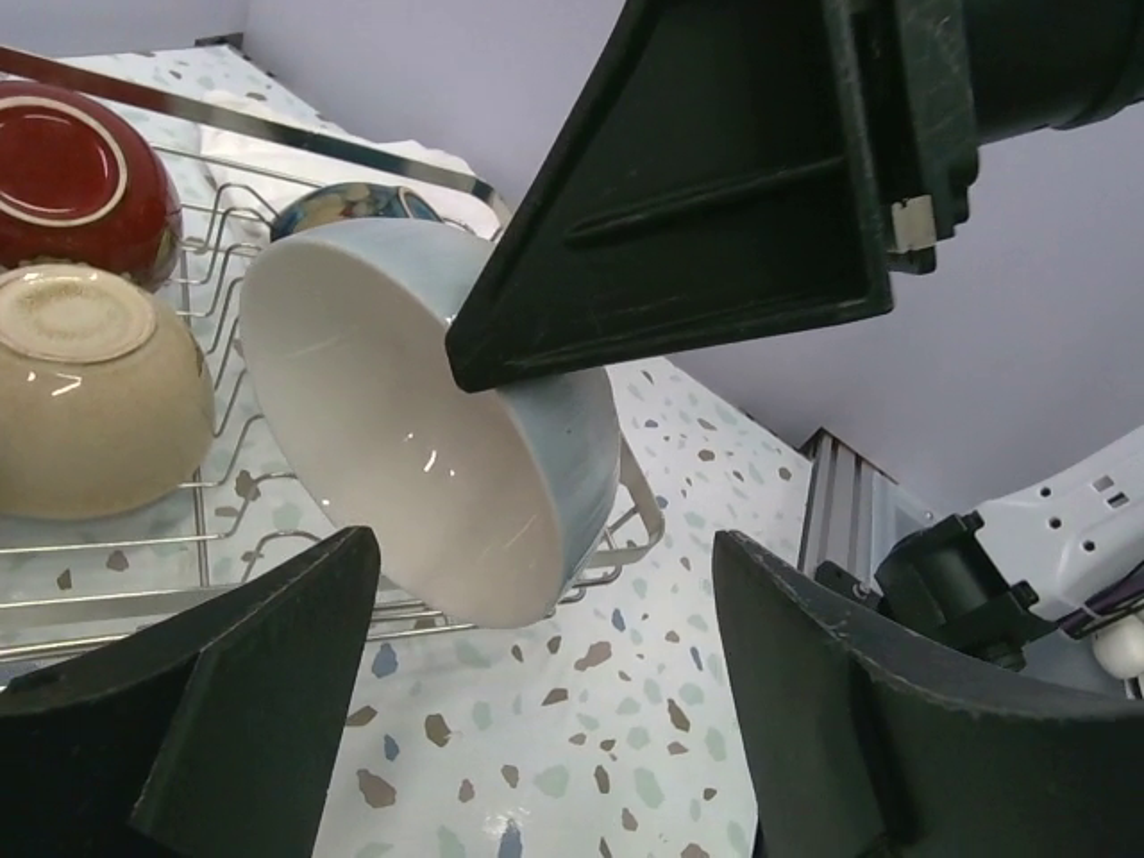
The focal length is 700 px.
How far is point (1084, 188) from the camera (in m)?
0.538
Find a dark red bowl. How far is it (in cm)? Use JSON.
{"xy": [72, 179], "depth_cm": 31.2}
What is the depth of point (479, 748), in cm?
33.8
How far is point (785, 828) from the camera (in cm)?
10.2
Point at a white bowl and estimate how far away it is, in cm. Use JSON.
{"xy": [413, 449], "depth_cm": 19.1}
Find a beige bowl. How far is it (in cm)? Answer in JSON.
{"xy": [90, 395], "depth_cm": 27.0}
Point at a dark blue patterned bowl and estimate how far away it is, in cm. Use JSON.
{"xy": [342, 204], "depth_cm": 37.1}
